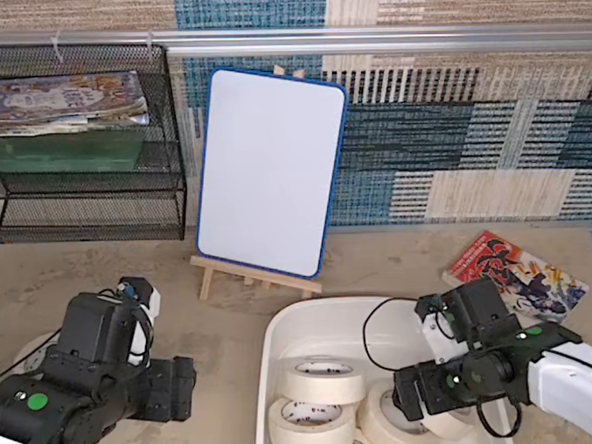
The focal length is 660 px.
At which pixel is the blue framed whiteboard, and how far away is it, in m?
(277, 142), 0.970 m
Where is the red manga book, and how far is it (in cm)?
(539, 292), 112.1 cm
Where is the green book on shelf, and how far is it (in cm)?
(119, 150), 102.0 cm
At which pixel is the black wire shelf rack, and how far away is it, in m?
(51, 144), 1.021 m
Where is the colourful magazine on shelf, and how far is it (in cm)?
(31, 101), 87.0 cm
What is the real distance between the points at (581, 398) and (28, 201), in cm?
98.6
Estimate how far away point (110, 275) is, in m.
1.184
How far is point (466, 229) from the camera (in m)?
1.266
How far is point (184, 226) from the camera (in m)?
1.144
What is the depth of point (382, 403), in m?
0.930
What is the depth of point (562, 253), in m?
1.212
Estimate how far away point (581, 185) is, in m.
1.214
